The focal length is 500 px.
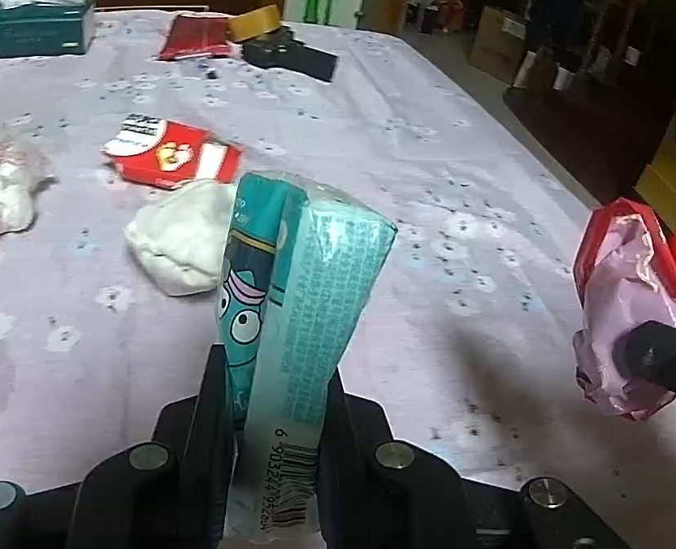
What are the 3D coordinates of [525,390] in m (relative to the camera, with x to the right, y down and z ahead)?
(0.103, 0.064, 0.256)

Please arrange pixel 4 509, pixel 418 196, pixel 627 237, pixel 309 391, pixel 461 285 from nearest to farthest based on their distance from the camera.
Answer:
pixel 4 509 → pixel 309 391 → pixel 627 237 → pixel 461 285 → pixel 418 196

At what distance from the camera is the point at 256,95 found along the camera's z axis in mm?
475

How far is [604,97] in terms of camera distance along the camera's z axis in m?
2.65

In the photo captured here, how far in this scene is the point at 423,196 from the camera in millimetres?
388

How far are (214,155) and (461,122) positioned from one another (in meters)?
0.30

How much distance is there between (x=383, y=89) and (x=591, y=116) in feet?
8.49

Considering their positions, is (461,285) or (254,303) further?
(461,285)

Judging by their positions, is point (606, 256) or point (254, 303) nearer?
point (254, 303)

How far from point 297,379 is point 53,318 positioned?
19.5 cm

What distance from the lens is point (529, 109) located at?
285.7 cm

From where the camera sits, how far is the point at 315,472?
0.10 metres

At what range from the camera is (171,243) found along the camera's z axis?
22.9 centimetres

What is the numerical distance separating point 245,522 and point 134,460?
3.6 cm

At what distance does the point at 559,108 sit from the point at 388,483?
3176mm

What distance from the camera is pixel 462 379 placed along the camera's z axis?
25.5 centimetres

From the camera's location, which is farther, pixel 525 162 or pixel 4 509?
pixel 525 162

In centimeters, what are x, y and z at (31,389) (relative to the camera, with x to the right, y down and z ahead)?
(-13.8, 5.6, 19.4)

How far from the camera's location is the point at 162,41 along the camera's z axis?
55.7cm

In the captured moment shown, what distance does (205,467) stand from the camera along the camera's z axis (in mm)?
78

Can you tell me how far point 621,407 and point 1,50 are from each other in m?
0.66

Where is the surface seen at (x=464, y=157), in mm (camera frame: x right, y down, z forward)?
(122, -109, 456)

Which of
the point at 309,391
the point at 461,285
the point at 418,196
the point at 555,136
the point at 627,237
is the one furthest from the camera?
the point at 555,136
